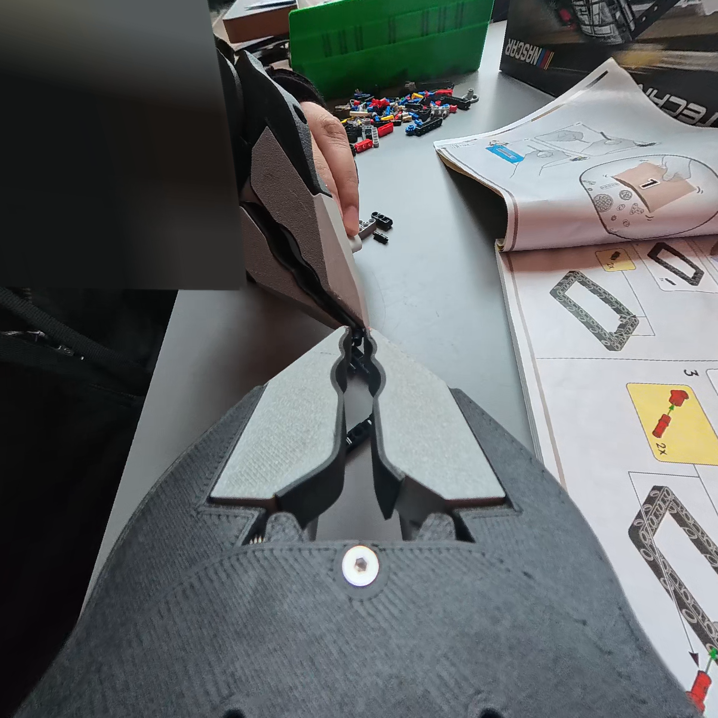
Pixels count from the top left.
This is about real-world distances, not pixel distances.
The vector from the spot at pixel [692, 153] to the spot at pixel [543, 482] has a length of 297 millimetres.
The vector from the spot at pixel [121, 508] to the spot at pixel [380, 411] has a length of 184 millimetres.
The vector from the spot at pixel [59, 638] to the spot at pixel [328, 56] has a length of 711 millimetres.
The range from the camera to the spot at pixel [59, 638] is 236 millimetres.
The spot at pixel [543, 482] and the spot at pixel [692, 153] differ in depth, and the closer of them is the spot at pixel [543, 482].
From the viewpoint of this photo, the spot at pixel [328, 56] is 434 millimetres away.
Along the camera's viewing axis, the spot at pixel [635, 262] is 212 millimetres out.
